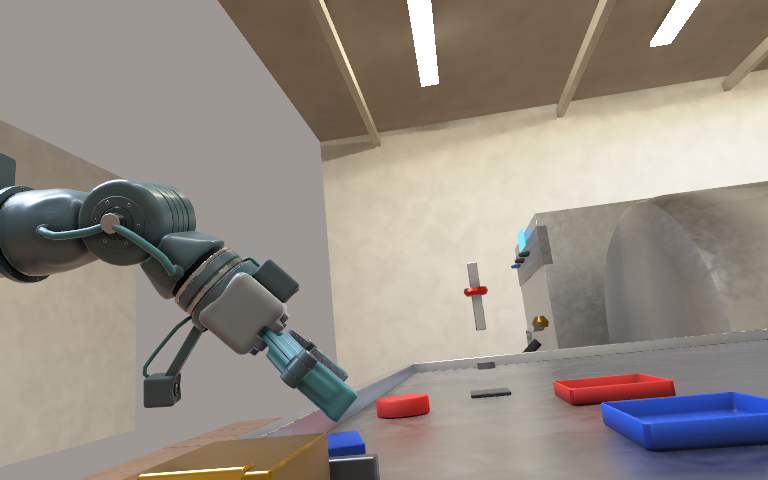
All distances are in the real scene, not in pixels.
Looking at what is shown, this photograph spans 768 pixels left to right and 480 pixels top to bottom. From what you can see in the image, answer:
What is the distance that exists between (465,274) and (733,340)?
244.09 inches

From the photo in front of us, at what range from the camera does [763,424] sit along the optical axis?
32.2 centimetres

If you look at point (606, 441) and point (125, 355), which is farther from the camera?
point (125, 355)

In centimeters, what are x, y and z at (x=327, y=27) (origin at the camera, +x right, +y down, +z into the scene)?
(-59.3, -223.1, 513.8)

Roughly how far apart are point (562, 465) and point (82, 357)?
902.3cm

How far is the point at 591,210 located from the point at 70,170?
8.005m

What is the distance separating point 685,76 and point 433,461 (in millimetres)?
8878

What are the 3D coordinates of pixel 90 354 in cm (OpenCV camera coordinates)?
(-473.5, 184.7, 789.5)

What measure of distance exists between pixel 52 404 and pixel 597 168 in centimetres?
885.0

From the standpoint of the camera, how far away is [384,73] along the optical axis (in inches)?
258.48

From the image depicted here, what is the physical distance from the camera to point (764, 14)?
6.124 meters

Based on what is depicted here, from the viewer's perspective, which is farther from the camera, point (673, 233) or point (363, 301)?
point (363, 301)

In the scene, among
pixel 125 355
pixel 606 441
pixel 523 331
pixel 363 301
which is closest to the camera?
pixel 606 441

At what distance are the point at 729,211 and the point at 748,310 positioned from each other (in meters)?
0.462

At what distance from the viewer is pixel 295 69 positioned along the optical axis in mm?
6265

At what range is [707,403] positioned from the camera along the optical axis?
0.427m

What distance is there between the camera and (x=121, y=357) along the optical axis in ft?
28.205

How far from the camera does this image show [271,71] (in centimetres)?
625.5

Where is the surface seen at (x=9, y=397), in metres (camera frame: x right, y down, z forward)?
(-4.907, 2.064, 6.411)

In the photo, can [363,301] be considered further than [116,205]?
Yes

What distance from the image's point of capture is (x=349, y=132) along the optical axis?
26.975 feet

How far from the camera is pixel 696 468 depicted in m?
0.288

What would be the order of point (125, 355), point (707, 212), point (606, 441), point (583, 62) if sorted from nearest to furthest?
point (606, 441) < point (707, 212) < point (583, 62) < point (125, 355)
